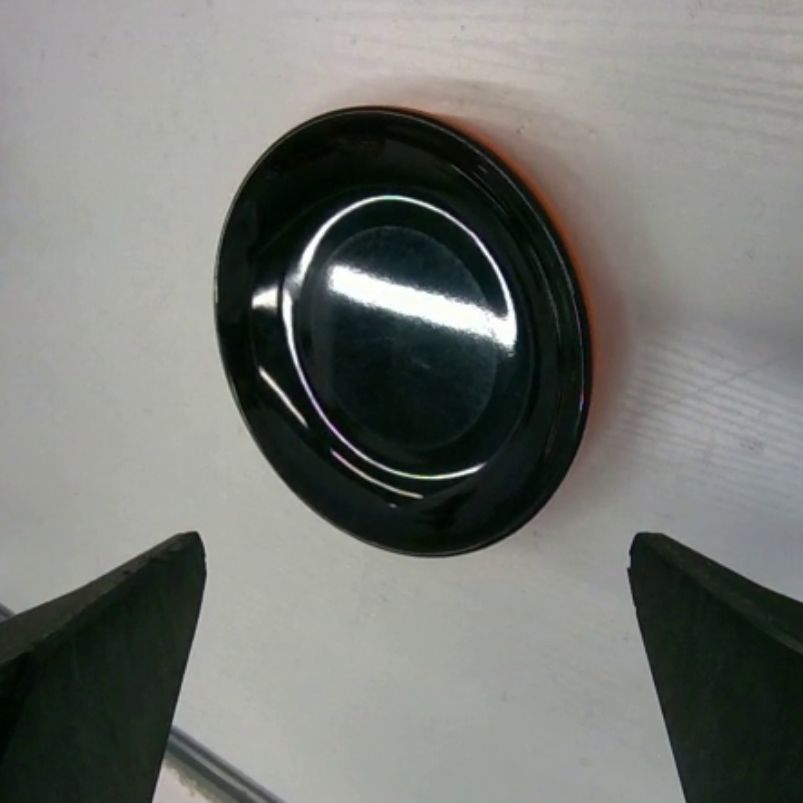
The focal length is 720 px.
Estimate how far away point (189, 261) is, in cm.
30.1
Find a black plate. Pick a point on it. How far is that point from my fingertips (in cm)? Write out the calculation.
Where the fingertips would meet: at (412, 552), depth ~ 14.9 cm
Black plate: at (403, 316), depth ~ 24.3 cm
Forward = object depth - fingertip depth = 24.3 - 14.9 = 9.4 cm
Right of the fingertips ~ -0.5 cm
Down from the fingertips ~ -6.5 cm
Distance = sqrt(forward**2 + right**2 + down**2) = sqrt(9.4**2 + (-0.5)**2 + (-6.5)**2) = 11.4 cm
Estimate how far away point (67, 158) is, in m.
0.319
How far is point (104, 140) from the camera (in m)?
0.303
